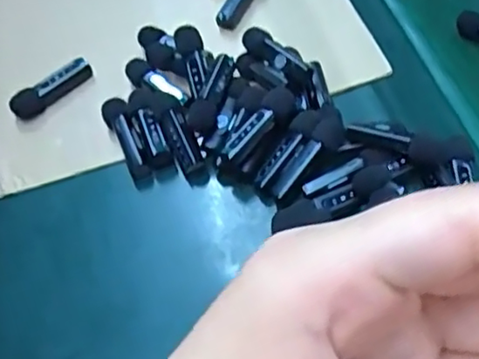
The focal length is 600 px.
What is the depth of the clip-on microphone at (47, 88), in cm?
44.9
